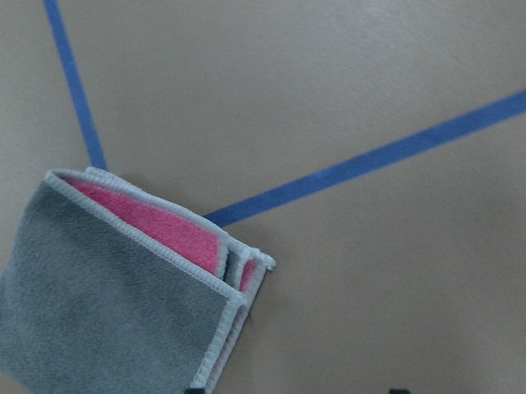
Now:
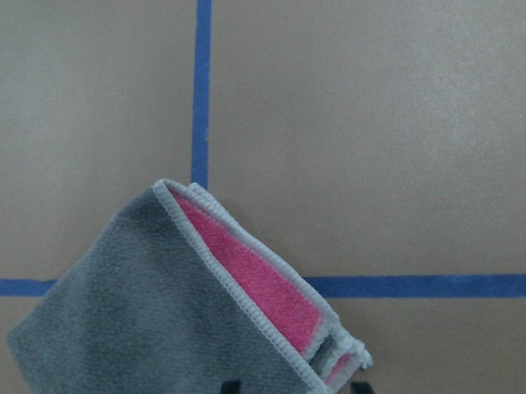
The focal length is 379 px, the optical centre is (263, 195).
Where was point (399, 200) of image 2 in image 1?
[262, 126]
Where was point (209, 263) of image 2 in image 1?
[122, 228]
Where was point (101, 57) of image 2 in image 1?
out of view
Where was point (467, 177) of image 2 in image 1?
[309, 88]
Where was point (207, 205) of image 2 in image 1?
[103, 181]
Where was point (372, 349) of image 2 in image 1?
[273, 252]
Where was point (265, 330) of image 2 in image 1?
[181, 265]
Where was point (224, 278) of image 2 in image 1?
[138, 236]
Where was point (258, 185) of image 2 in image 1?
[148, 152]
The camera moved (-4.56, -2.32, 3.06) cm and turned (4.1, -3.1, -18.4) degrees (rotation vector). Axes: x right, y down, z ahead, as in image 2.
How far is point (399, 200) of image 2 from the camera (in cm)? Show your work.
Match in image 1: (262, 126)
Lens distortion: small
Corrected for the turn = (262, 126) rotated by (-4.1, 3.1, 18.4) degrees = (299, 160)
Parallax in x = 299 - 399 = -100 px
Pixels from centre = 299 - 263 = 36 px
Depth = (focal length * move right - pixels from centre * move ahead) / parallax = (379 * (-4.56) - 36 * 3.06) / (-100) = (-1728.24 - 110.16) / (-100) = -1838.4 / (-100) = 18.4 cm
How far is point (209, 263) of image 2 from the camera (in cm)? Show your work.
Match in image 1: (122, 228)
Lens distortion: small
Corrected for the turn = (122, 228) rotated by (-4.1, 3.1, 18.4) degrees = (137, 212)
Parallax in x = 137 - 209 = -72 px
Pixels from centre = 137 - 263 = -126 px
Depth = (focal length * move right - pixels from centre * move ahead) / parallax = (379 * (-4.56) - (-126) * 3.06) / (-72) = (-1728.24 - (-385.56)) / (-72) = -1342.68 / (-72) = 18.6 cm
